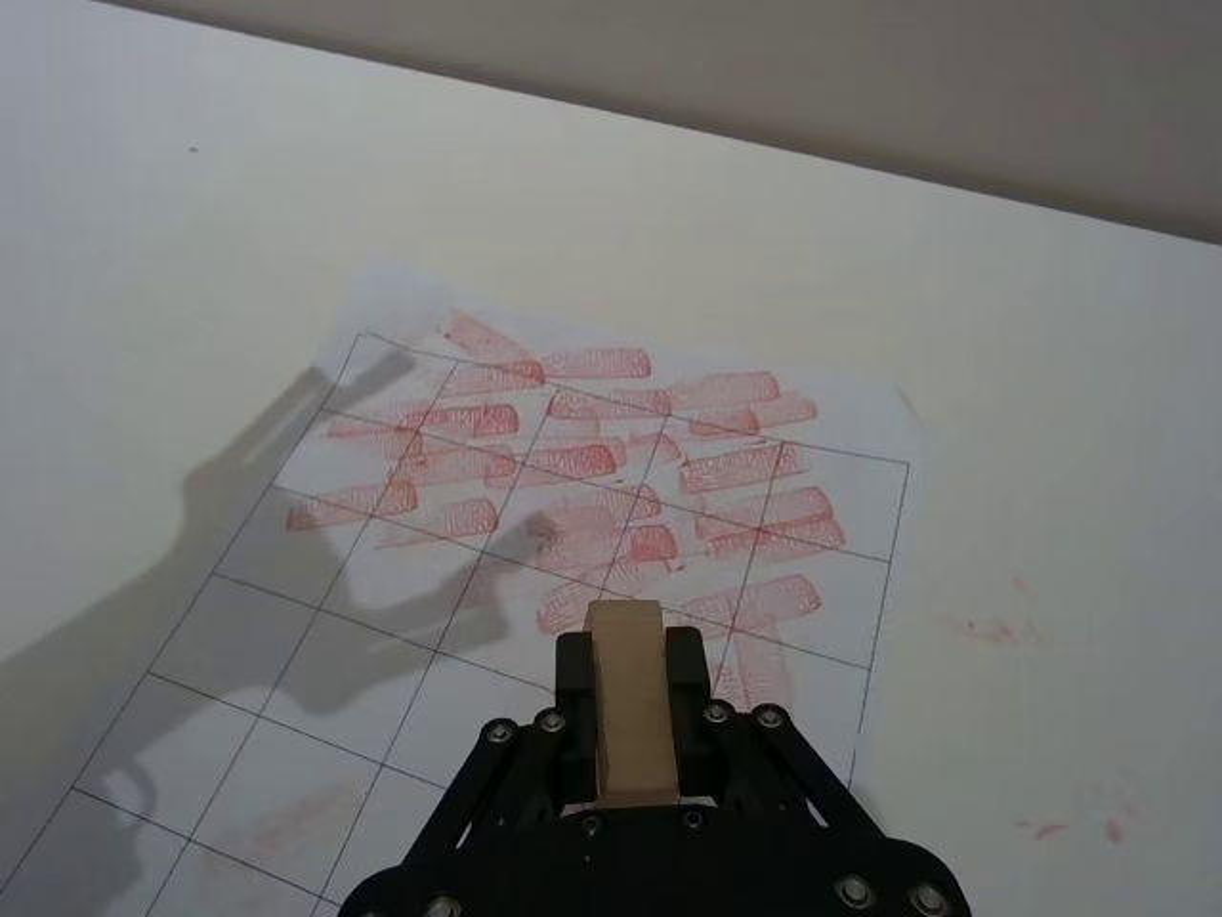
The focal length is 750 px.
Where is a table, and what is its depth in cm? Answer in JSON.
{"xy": [1070, 344], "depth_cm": 24.8}
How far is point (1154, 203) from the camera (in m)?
0.271
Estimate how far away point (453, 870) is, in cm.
10.2
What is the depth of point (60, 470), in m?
0.267
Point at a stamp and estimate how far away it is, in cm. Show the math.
Location: (629, 736)
Opposite edges: (597, 705), (668, 700)
Apparent span = sqrt((668 - 597)**2 + (705 - 700)**2) = 71 px
Physical span ~ 1.4 cm
Distance from the camera = focal length * physical span / apparent span = 750 * 1.4 / 71 = 14.8 cm
